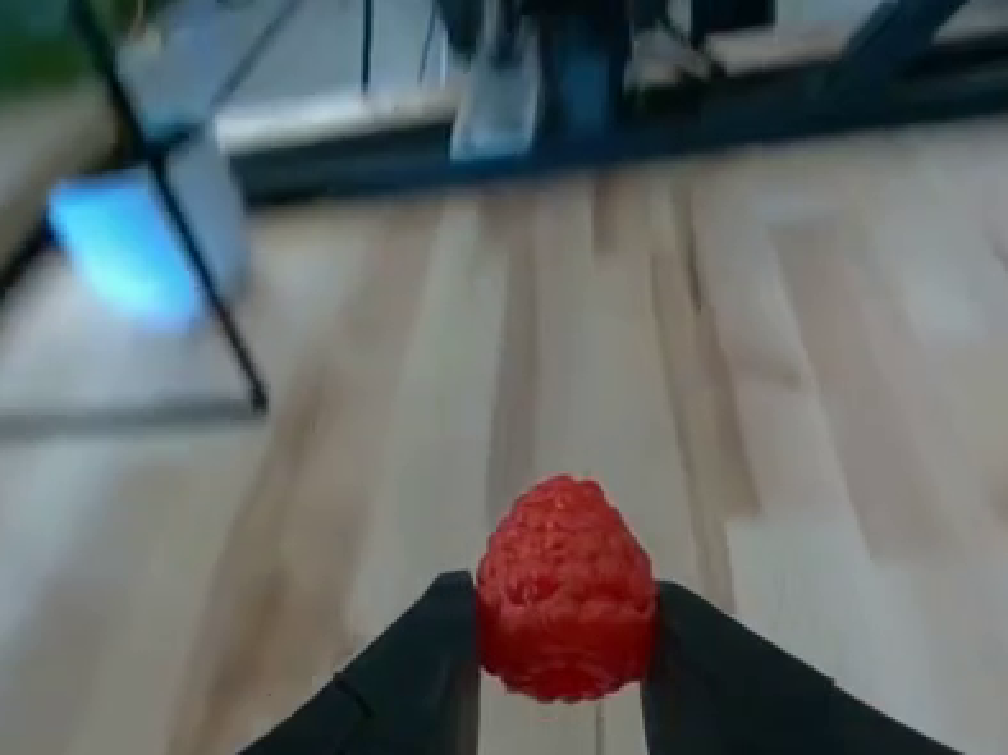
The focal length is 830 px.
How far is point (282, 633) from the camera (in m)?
0.29
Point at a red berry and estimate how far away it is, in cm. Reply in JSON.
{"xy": [564, 574], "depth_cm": 9.0}
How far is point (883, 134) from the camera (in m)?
0.46
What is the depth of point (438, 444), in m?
0.34
